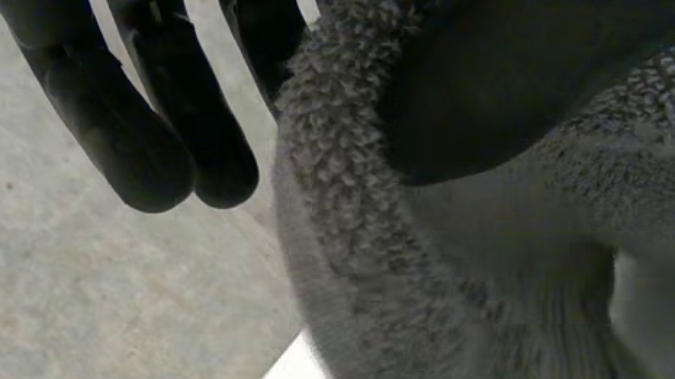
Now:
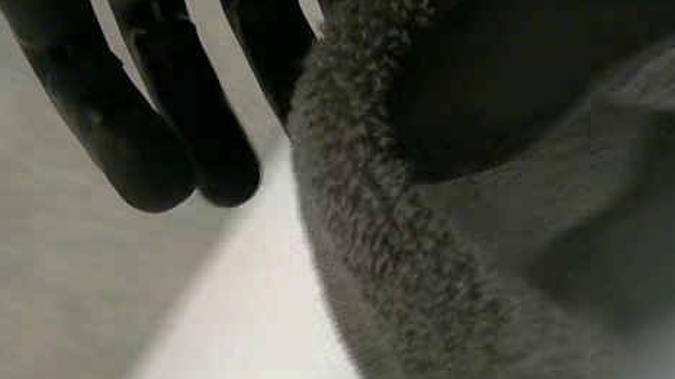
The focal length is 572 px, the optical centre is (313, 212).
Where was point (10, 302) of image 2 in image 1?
out of view
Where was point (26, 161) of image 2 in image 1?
[102, 228]
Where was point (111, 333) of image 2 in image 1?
out of view
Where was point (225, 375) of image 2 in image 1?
out of view
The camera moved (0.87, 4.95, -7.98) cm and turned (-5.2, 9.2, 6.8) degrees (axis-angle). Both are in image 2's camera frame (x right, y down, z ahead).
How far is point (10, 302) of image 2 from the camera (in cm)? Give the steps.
Match in image 1: out of view, so can't triangulate
Depth: about 58.7 cm
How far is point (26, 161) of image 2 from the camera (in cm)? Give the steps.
Match in image 1: (102, 228)
Lens distortion: small
Without the rotation = (102, 228) rotated by (5.2, -9.2, -6.8) degrees = (-9, 208)
Disparity in y = 208 - 161 = 47 px
Pixels from centre = 208 - 212 = -4 px
Depth = (focal length * move down - pixels from centre * move ahead) / disparity = (572 * 4.95 - (-4) * (-7.98)) / 47 = (2831.4 - 31.92) / 47 = 2799.48 / 47 = 59.6 cm
